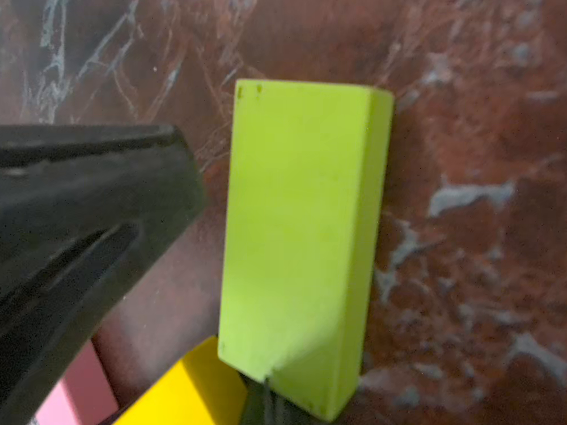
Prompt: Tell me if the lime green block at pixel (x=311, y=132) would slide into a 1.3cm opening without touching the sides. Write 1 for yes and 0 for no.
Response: 0

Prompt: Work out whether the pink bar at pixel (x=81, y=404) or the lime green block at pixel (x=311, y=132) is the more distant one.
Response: The pink bar

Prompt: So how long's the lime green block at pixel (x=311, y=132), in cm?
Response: 6.0cm

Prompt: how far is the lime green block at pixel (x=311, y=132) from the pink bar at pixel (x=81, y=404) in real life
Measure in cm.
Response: 12.6cm

